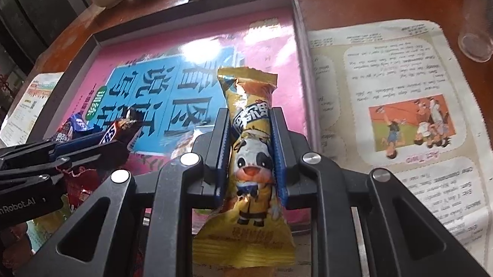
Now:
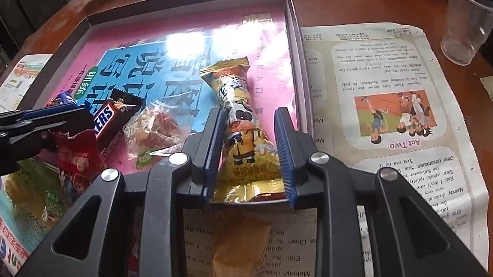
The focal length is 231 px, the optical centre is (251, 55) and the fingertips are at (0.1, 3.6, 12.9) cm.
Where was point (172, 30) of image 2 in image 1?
[178, 43]
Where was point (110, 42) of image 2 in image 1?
[117, 59]
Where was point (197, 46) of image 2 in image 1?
[203, 60]
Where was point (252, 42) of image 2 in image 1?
[260, 52]
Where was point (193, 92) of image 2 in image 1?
[200, 111]
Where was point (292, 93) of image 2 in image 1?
[302, 109]
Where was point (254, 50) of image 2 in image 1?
[262, 60]
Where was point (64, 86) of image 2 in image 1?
[75, 107]
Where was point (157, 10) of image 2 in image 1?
[161, 23]
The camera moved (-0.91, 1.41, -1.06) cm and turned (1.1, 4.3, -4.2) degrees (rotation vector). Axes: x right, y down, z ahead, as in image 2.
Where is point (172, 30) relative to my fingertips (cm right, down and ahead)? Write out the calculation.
In image 1: (178, 43)
Lens distortion: too large to triangulate
Depth: about 26.0 cm
Right of the camera: about -9.3 cm
Down from the camera: about -2.9 cm
Offset = (right, down, depth) - fingertips = (-9.3, -2.9, 26.0) - (0.1, 3.6, 12.9) = (-9.4, -6.5, 13.1) cm
Would the fingertips close on that exact spot? no
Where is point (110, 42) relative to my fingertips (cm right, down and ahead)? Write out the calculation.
In image 1: (117, 59)
Lens distortion: too large to triangulate
Depth: about 26.9 cm
Right of the camera: about -19.0 cm
Down from the camera: about -1.7 cm
Offset = (right, down, depth) - fingertips = (-19.0, -1.7, 26.9) - (0.1, 3.6, 12.9) = (-19.1, -5.3, 14.0) cm
Would the fingertips close on that exact spot? no
